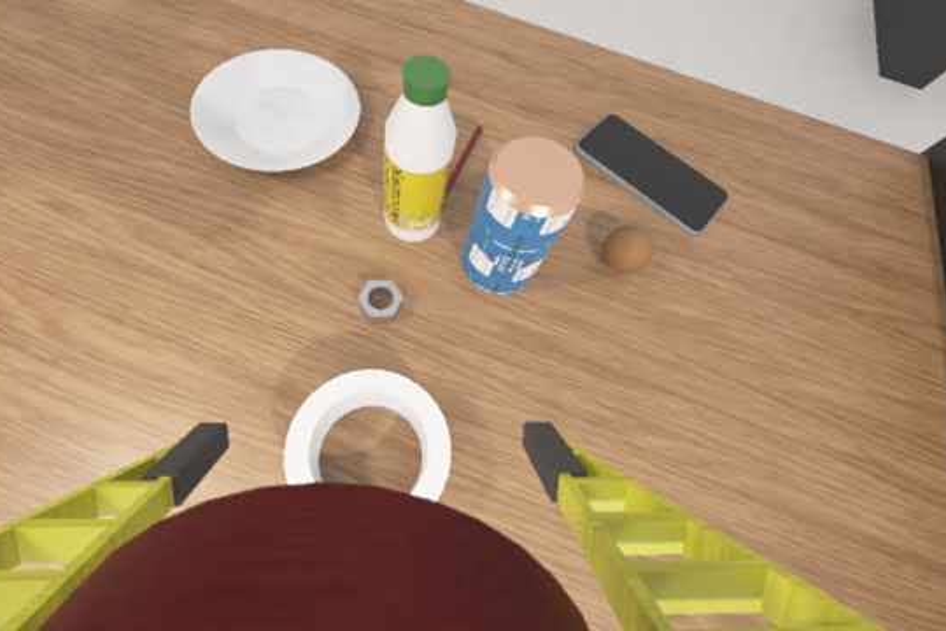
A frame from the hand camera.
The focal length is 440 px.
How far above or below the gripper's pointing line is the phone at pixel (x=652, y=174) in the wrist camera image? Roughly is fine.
12 cm up
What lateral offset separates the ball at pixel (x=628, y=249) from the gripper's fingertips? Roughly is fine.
19 cm to the right
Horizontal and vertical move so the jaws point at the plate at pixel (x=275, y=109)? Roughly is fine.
12 cm to the left, 18 cm up
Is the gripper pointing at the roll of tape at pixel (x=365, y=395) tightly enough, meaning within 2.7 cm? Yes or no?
no
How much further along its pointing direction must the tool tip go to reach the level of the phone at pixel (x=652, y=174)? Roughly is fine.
roughly 33 cm
